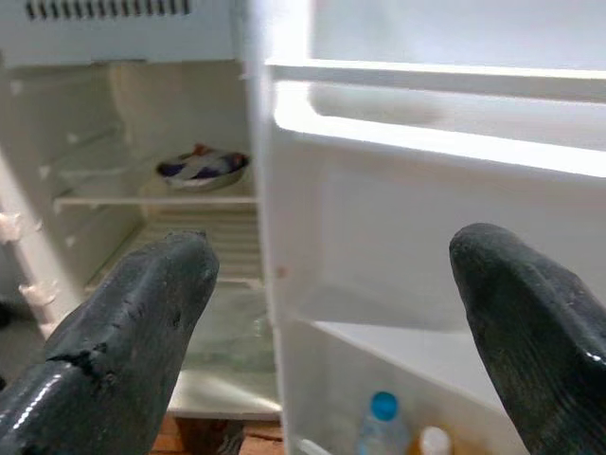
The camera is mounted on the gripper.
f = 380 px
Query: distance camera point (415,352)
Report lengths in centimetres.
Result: 36.2 cm
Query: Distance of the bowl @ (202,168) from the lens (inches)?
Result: 25.2 in
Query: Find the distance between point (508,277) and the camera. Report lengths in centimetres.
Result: 7.4 cm
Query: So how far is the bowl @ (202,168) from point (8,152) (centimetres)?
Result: 26.9 cm
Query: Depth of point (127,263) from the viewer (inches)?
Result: 2.9 in
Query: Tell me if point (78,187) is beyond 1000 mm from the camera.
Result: no
